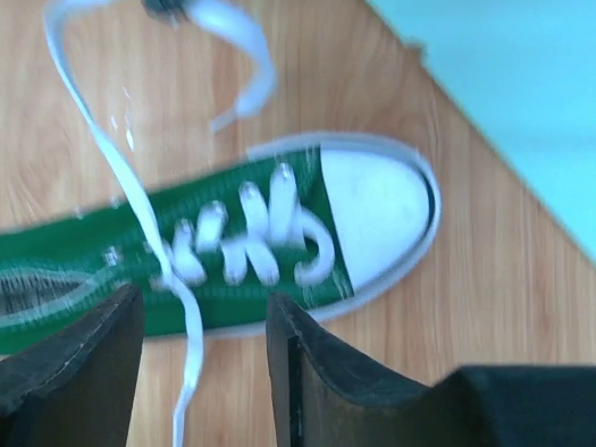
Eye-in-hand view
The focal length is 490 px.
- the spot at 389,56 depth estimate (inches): 11
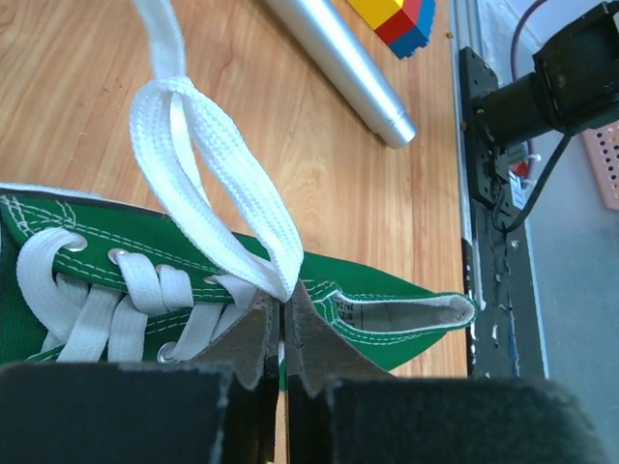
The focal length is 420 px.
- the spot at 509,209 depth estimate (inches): 18
